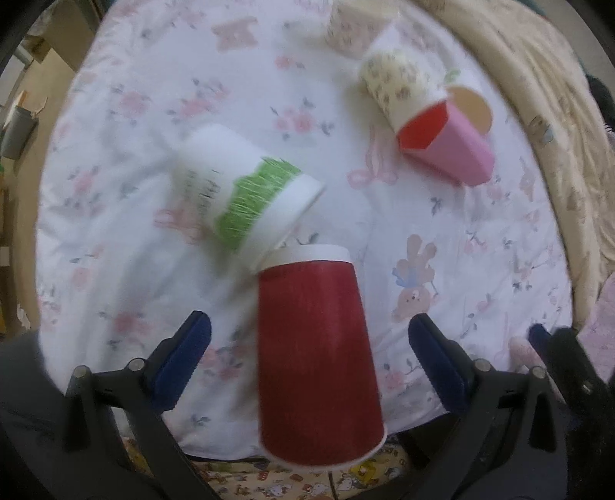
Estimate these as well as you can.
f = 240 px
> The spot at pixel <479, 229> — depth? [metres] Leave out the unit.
0.217
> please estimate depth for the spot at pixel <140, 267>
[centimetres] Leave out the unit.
15.0
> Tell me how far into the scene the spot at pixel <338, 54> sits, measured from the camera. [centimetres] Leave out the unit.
19.2
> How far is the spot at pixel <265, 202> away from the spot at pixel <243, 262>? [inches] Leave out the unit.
1.6
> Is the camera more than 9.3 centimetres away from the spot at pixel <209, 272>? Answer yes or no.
yes
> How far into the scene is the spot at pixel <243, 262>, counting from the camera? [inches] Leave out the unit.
5.2
